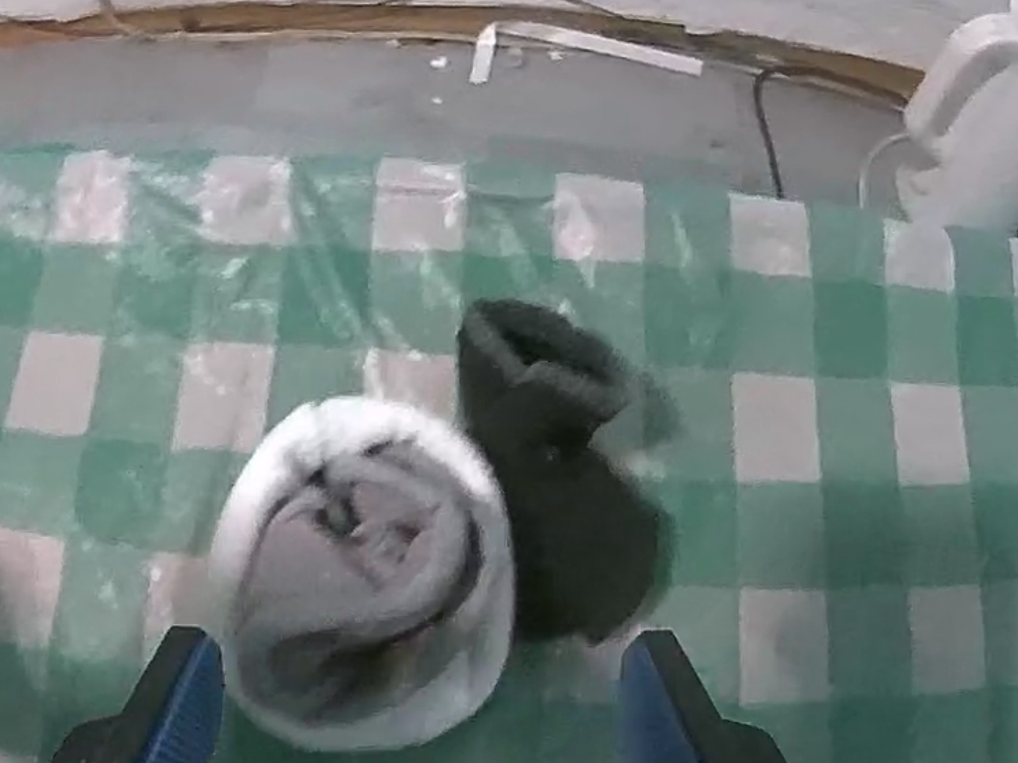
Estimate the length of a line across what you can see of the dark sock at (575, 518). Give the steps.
Real span: about 9.5 cm
Edge pixels: (527, 303), (603, 639)
Apparent span = sqrt((603 - 527)^2 + (639 - 303)^2) = 344 px
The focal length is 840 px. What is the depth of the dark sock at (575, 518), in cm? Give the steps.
Depth = focal length * real span / apparent span = 840 * 9.5 / 344 = 23.2 cm
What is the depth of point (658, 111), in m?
0.759
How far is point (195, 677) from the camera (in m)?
0.104
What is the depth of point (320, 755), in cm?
22.8
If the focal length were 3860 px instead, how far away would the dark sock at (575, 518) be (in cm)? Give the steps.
Depth = focal length * real span / apparent span = 3860 * 9.5 / 344 = 106.6 cm
